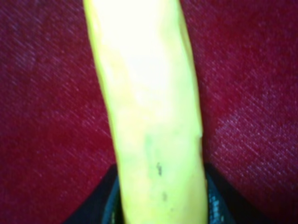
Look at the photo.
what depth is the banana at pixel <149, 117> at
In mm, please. It's about 92 millimeters away.
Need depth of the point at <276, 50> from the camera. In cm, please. It's about 11.9 centimeters away.
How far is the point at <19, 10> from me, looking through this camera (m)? Close to 0.126 meters.
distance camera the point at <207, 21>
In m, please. 0.119 meters from the camera.
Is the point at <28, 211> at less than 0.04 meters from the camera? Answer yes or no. No
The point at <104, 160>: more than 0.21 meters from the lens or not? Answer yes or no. No
